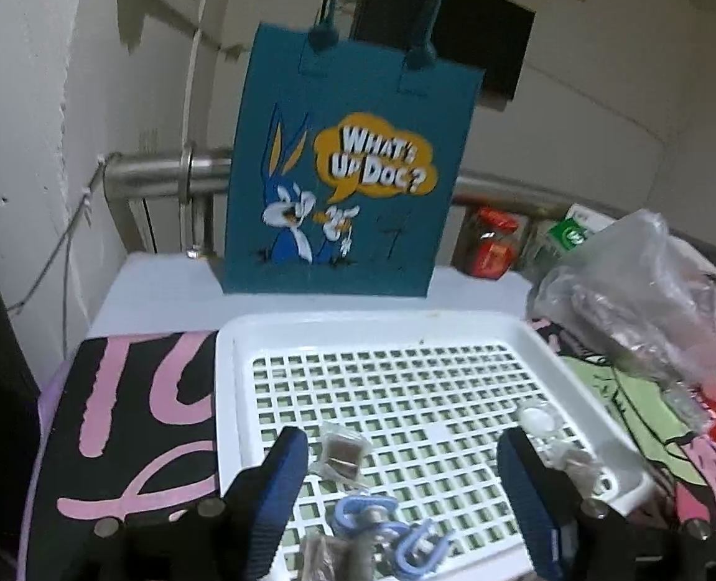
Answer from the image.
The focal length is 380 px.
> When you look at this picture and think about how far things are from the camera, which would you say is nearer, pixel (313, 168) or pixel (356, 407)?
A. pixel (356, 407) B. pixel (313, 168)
A
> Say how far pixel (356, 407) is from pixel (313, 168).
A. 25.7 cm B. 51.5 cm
A
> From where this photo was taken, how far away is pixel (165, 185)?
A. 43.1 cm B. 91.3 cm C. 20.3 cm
A
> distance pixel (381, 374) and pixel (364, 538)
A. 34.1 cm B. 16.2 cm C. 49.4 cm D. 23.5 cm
B
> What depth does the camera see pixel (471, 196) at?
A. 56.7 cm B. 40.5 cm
A
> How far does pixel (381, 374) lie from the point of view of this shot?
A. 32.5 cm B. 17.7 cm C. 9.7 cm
A
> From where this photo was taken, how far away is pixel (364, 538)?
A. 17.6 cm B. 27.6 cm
A
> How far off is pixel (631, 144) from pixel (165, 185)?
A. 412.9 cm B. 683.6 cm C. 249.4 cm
C
